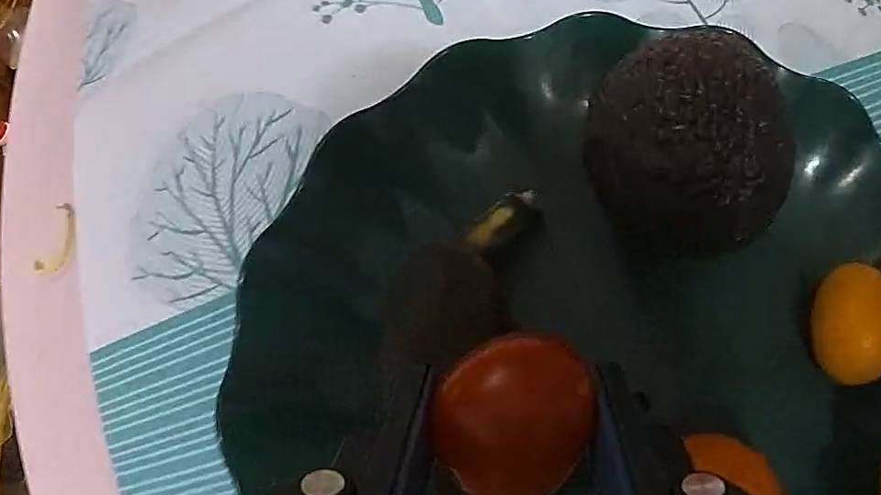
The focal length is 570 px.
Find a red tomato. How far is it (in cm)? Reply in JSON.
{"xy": [513, 412], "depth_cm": 9.9}
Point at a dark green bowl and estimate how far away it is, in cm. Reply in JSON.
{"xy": [488, 122], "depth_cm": 17.7}
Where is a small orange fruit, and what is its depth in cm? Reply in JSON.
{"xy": [717, 455], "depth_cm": 12.3}
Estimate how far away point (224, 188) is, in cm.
19.4
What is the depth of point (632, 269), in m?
0.17
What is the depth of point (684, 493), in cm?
7.5
